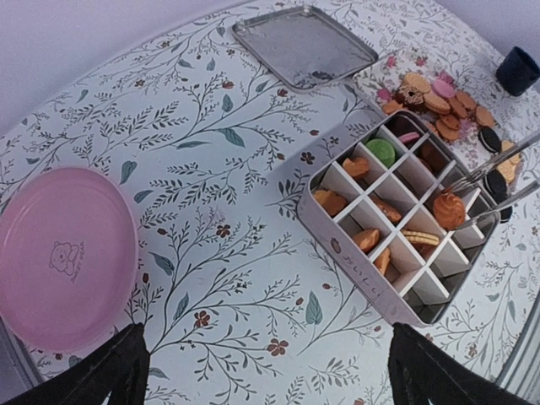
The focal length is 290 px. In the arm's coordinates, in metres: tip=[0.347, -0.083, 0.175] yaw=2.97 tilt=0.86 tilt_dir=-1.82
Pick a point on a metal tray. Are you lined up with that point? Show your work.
Metal tray: at (306, 48)
Going straight down, the gripper lands at: (251, 327)
Error right in the image ~ 0.075 m
Error up in the image ~ 0.391 m
Image right, in the arm's axes = (cos(yaw), sin(yaw)) = (cos(2.97), sin(2.97)) = (-0.985, 0.171)
Image up, in the arm's axes = (-sin(yaw), cos(yaw)) = (-0.171, -0.985)
Move = error right * image right + error up * image up = 0.075 * (-0.985, 0.171) + 0.391 * (-0.171, -0.985) = (-0.141, -0.372) m
Target = tip + move = (0.347, -0.083) + (-0.141, -0.372) = (0.206, -0.455) m
Distance to move = sqrt((-0.141)**2 + (-0.372)**2) = 0.398 m
Lined up (within 0.02 m)? 0.398 >= 0.02, so no
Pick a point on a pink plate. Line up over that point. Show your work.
Pink plate: at (70, 246)
Going straight down, the gripper lands at: (251, 327)
Error right in the image ~ -0.198 m
Error up in the image ~ 0.065 m
Image right, in the arm's axes = (cos(yaw), sin(yaw)) = (cos(2.97), sin(2.97)) = (-0.985, 0.171)
Image up, in the arm's axes = (-sin(yaw), cos(yaw)) = (-0.171, -0.985)
Move = error right * image right + error up * image up = -0.198 * (-0.985, 0.171) + 0.065 * (-0.171, -0.985) = (0.184, -0.098) m
Target = tip + move = (0.347, -0.083) + (0.184, -0.098) = (0.531, -0.181) m
Distance to move = sqrt(0.184**2 + (-0.098)**2) = 0.208 m
Lined up to begin with (within 0.02 m)? 0.208 >= 0.02, so no
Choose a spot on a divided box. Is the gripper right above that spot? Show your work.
Divided box: at (423, 278)
Going straight down, the gripper lands at: (251, 327)
Error right in the image ~ 0.162 m
Error up in the image ~ 0.037 m
Image right, in the arm's axes = (cos(yaw), sin(yaw)) = (cos(2.97), sin(2.97)) = (-0.985, 0.171)
Image up, in the arm's axes = (-sin(yaw), cos(yaw)) = (-0.171, -0.985)
Move = error right * image right + error up * image up = 0.162 * (-0.985, 0.171) + 0.037 * (-0.171, -0.985) = (-0.166, -0.009) m
Target = tip + move = (0.347, -0.083) + (-0.166, -0.009) = (0.181, -0.092) m
Distance to move = sqrt((-0.166)**2 + (-0.009)**2) = 0.166 m
Lined up (within 0.02 m)? 0.166 >= 0.02, so no
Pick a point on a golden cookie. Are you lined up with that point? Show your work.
Golden cookie: at (417, 238)
Going straight down, the gripper lands at: (251, 327)
Error right in the image ~ 0.151 m
Error up in the image ~ 0.074 m
Image right, in the arm's axes = (cos(yaw), sin(yaw)) = (cos(2.97), sin(2.97)) = (-0.985, 0.171)
Image up, in the arm's axes = (-sin(yaw), cos(yaw)) = (-0.171, -0.985)
Move = error right * image right + error up * image up = 0.151 * (-0.985, 0.171) + 0.074 * (-0.171, -0.985) = (-0.161, -0.047) m
Target = tip + move = (0.347, -0.083) + (-0.161, -0.047) = (0.186, -0.130) m
Distance to move = sqrt((-0.161)**2 + (-0.047)**2) = 0.168 m
Lined up (within 0.02 m)? 0.168 >= 0.02, so no
